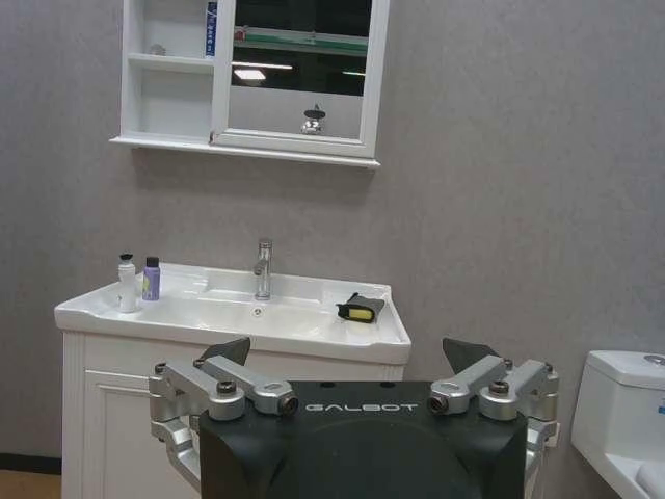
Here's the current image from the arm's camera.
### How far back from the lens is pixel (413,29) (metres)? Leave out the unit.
1.24

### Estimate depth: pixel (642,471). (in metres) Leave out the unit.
1.13

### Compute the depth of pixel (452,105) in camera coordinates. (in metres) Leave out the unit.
1.27

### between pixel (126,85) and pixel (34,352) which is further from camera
pixel (34,352)

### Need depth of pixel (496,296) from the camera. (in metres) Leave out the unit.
1.35

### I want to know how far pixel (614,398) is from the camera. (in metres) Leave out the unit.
1.21

